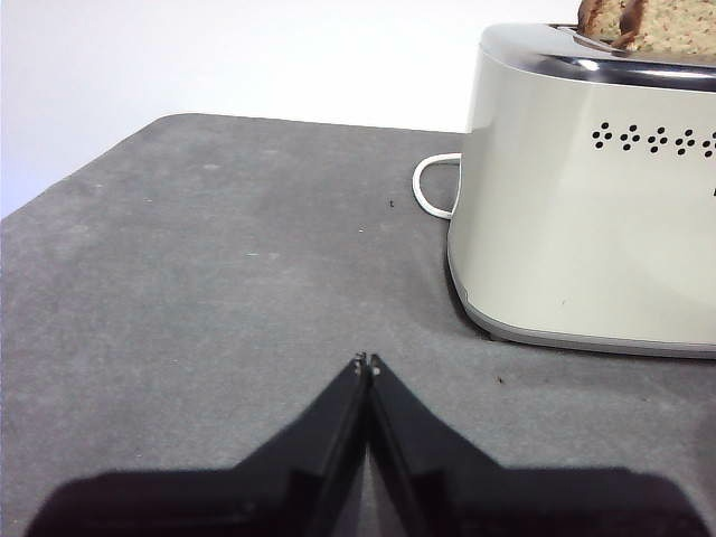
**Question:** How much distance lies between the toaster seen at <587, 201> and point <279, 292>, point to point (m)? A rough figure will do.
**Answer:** 0.22 m

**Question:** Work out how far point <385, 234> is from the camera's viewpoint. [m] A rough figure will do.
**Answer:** 0.47 m

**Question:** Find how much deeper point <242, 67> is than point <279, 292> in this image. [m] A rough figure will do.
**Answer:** 0.35 m

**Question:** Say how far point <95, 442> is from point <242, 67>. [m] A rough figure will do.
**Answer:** 0.60 m

